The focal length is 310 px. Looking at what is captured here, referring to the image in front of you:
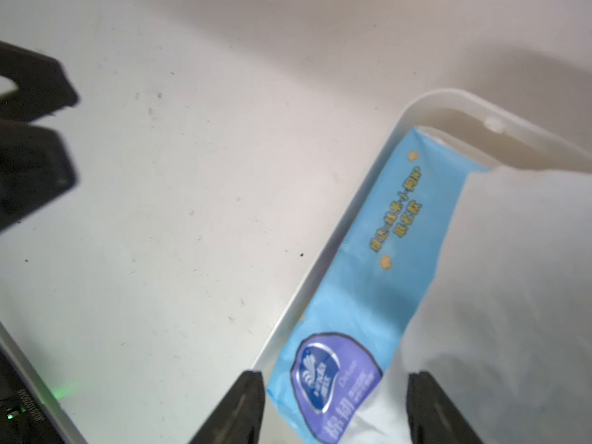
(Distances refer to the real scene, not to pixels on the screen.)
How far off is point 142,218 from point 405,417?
250mm

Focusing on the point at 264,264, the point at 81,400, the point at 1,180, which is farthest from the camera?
the point at 81,400

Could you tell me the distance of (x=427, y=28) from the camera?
16.5 cm

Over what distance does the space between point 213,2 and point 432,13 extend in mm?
165

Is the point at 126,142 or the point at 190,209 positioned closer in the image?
the point at 190,209

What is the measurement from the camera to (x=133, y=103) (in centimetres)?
28.2

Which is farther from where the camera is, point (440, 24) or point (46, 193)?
point (440, 24)

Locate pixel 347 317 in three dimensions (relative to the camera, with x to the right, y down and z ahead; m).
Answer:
(0.023, 0.038, 0.131)

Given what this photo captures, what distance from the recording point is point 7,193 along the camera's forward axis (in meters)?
0.078

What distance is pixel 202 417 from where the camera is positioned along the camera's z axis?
0.824 ft

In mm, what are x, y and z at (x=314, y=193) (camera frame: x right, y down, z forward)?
(13, -18, 200)

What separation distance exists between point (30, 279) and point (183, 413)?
0.764 ft

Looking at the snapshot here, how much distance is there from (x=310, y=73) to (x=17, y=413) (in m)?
0.423

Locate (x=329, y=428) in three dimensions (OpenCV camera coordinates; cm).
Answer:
(1.5, 8.4, 13.5)

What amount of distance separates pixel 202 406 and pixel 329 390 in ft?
0.520

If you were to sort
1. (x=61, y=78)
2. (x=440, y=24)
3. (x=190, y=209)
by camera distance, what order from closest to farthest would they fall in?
(x=61, y=78)
(x=440, y=24)
(x=190, y=209)

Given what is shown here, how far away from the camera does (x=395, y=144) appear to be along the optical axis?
124mm

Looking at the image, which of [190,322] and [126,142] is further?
[126,142]

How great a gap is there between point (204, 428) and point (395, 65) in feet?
0.601

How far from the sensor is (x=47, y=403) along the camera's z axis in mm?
350

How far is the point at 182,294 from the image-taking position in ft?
0.846

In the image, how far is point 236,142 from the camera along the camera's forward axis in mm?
230

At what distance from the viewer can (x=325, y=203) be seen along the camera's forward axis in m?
0.197
